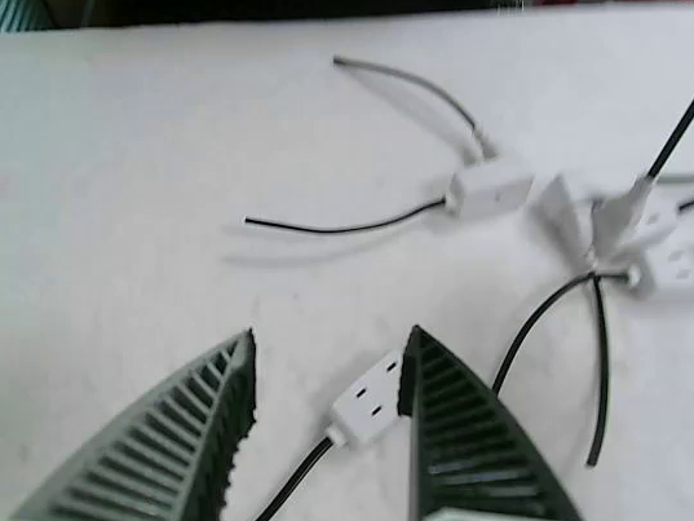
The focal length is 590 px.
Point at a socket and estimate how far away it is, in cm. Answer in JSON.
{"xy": [372, 400], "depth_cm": 28.3}
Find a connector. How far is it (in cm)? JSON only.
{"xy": [489, 186], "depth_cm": 32.5}
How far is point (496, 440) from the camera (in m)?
0.10
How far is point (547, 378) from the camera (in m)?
0.30
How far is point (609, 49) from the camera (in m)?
0.39
